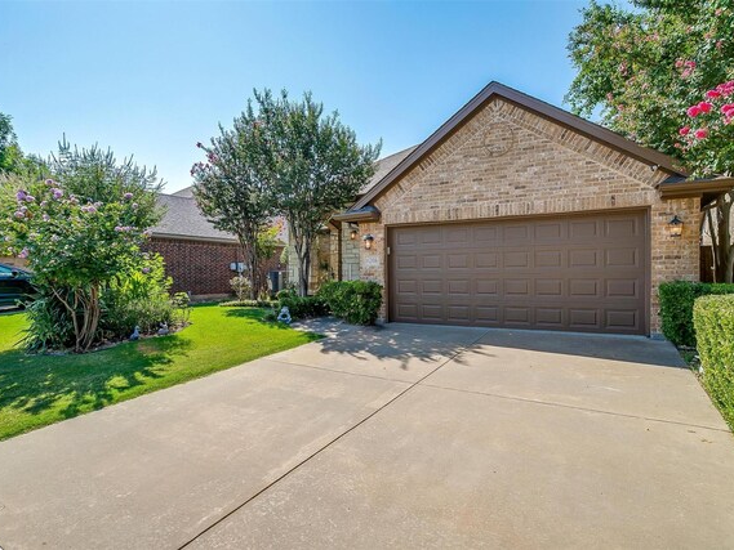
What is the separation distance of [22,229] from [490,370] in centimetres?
796

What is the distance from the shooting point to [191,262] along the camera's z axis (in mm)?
15662

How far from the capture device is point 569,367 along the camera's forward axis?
16.5ft

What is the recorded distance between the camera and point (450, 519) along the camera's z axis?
2.10 metres

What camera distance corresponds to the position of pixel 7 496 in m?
2.46

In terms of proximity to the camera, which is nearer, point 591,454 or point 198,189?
point 591,454

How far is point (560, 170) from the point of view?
7277 mm

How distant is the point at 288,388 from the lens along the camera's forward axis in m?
4.51

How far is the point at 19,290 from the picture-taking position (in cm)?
1117

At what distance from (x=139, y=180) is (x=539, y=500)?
49.8 feet

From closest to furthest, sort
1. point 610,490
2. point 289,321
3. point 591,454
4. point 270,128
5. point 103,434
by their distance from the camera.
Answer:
1. point 610,490
2. point 591,454
3. point 103,434
4. point 289,321
5. point 270,128

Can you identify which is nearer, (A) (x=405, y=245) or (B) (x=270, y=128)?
(A) (x=405, y=245)

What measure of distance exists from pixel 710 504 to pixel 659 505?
0.31m

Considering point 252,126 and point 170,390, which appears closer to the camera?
point 170,390

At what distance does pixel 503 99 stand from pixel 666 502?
773 cm

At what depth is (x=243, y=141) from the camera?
37.2 ft

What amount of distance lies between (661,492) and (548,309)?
18.5ft

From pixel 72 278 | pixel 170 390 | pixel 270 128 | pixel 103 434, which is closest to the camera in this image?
pixel 103 434

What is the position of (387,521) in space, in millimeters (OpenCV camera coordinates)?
(123, 1451, 2110)

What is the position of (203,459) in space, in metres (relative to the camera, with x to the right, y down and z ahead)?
(-1.30, 1.47, 2.88)

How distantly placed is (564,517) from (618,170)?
694 cm

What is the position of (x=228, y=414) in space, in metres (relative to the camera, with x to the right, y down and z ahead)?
(-1.44, 1.45, 3.77)

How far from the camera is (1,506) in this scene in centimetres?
235
